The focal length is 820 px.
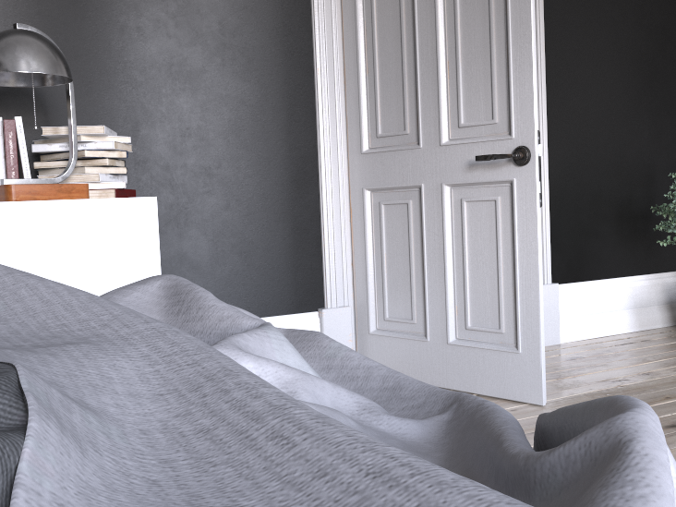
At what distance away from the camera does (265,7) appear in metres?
3.72

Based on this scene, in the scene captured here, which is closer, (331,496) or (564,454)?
(331,496)

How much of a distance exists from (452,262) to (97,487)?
315 cm

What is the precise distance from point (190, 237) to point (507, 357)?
1.45 m

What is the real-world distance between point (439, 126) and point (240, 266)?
108 centimetres

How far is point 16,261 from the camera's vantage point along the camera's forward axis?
2.67 metres

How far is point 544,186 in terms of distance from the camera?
175 inches

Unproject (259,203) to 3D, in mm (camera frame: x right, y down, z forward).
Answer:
(-354, -227, 3740)

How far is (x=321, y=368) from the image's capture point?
1052 millimetres

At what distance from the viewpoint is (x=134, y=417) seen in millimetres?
585

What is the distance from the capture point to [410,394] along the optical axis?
920mm

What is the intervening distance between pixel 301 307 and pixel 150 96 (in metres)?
1.17

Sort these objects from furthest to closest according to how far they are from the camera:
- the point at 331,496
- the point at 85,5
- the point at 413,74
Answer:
the point at 413,74 → the point at 85,5 → the point at 331,496

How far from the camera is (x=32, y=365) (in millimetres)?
643

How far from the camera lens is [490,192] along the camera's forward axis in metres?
3.33

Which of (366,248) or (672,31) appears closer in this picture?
(366,248)

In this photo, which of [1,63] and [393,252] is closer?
[1,63]

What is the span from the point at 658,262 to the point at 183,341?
4.67 metres

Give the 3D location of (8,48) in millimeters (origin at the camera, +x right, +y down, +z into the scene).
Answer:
(-1041, -649, 2623)

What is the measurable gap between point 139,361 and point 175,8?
122 inches

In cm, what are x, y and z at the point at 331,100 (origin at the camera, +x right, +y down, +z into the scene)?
(-3, -73, 388)

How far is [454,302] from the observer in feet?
11.5

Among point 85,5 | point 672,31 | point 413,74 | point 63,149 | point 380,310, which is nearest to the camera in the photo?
point 63,149
